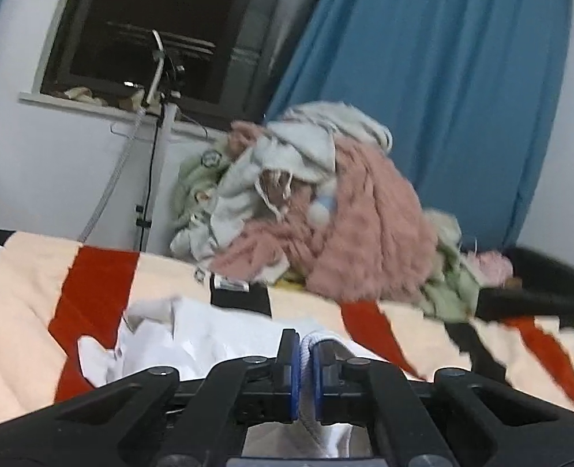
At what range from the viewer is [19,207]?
151.7 centimetres

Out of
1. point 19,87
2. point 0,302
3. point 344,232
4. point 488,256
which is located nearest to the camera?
point 0,302

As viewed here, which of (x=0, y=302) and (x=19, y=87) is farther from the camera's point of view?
(x=19, y=87)

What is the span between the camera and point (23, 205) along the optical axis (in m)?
1.521

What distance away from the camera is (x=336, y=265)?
3.813 ft

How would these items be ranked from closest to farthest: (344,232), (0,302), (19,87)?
1. (0,302)
2. (344,232)
3. (19,87)

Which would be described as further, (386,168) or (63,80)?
(63,80)

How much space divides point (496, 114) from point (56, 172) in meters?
1.994

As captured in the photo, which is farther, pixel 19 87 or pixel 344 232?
pixel 19 87

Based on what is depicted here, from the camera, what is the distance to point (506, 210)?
2028 mm

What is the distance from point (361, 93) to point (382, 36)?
0.899ft

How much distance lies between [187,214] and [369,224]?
2.012 ft

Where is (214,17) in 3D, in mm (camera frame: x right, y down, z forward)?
(-320, -925, 1670)

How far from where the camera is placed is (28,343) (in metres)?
0.339

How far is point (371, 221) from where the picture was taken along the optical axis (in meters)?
1.204

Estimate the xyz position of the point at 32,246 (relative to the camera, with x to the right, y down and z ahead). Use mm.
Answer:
(-351, 17, 517)

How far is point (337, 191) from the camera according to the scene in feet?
4.071

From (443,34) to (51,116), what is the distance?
67.47 inches

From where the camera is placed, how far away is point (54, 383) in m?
0.307

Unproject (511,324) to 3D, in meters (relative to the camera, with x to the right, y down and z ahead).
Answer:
(0.464, 0.187, 0.791)

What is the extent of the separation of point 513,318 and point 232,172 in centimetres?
102.5

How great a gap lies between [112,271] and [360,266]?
29.88 inches

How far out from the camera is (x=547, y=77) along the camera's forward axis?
1.871 meters
